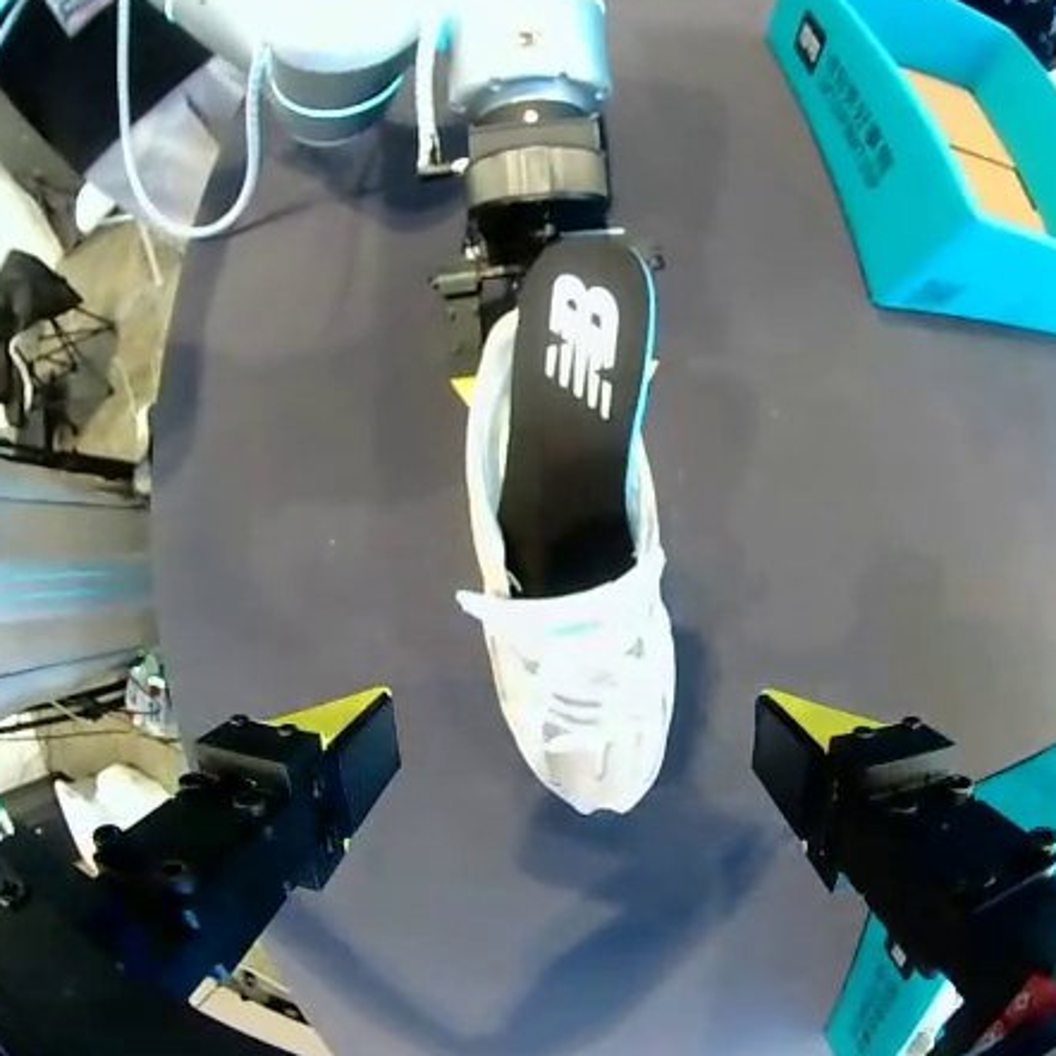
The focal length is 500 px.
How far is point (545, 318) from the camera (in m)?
0.192
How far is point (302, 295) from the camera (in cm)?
34.8
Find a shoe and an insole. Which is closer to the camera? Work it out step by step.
Shoe: pixel (584, 670), depth ≈ 21.8 cm
Insole: pixel (584, 297), depth ≈ 18.7 cm
Depths: 18.7 < 21.8
Closer to the camera: insole
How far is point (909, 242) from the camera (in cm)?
24.8
